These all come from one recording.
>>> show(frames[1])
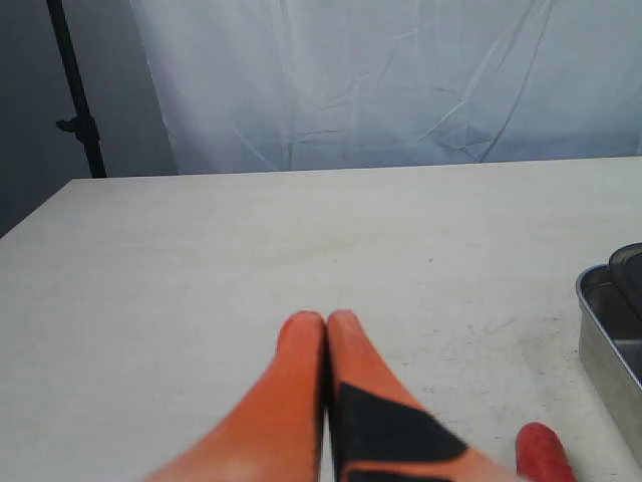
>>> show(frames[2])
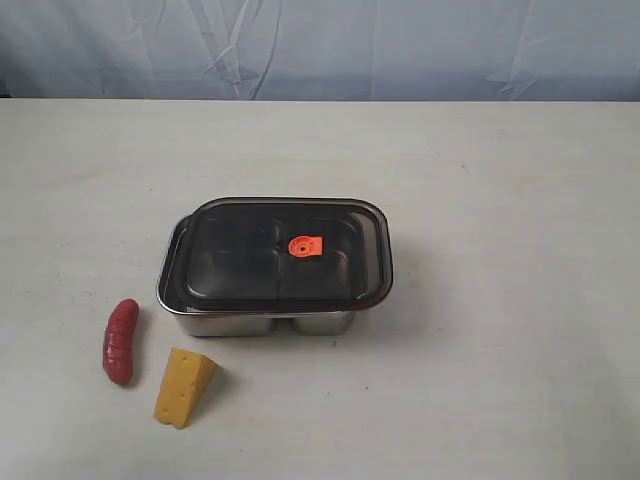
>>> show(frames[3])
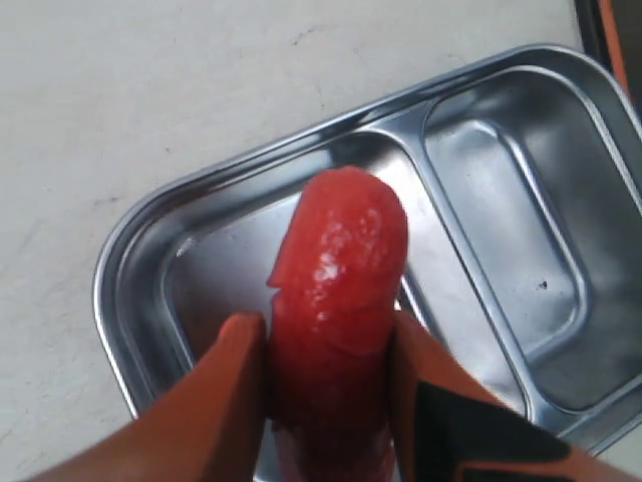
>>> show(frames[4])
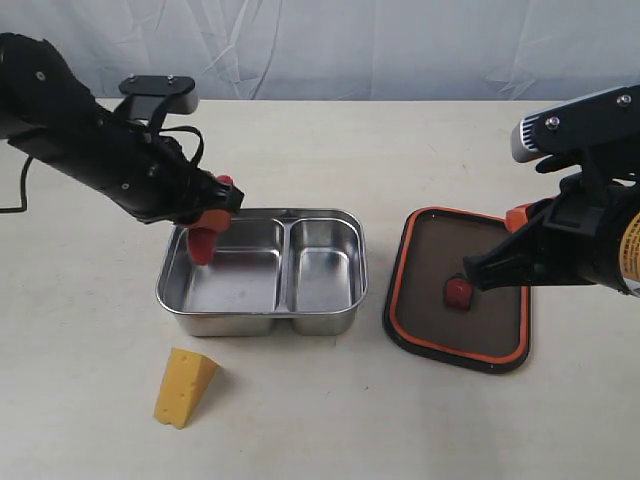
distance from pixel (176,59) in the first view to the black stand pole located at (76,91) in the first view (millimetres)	146
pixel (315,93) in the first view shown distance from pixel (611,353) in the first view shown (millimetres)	511
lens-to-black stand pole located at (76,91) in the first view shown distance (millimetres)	694
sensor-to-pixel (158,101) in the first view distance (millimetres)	724
